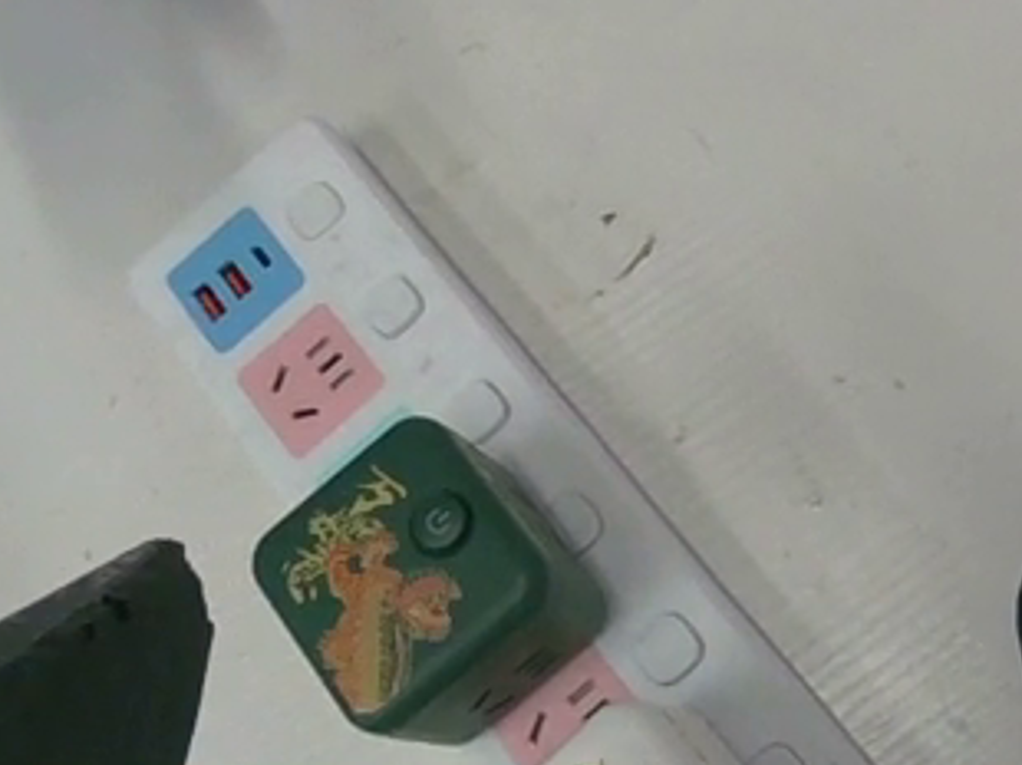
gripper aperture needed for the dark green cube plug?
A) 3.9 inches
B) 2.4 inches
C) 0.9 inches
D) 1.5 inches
B) 2.4 inches
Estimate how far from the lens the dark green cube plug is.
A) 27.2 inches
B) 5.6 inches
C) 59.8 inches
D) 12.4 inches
D) 12.4 inches
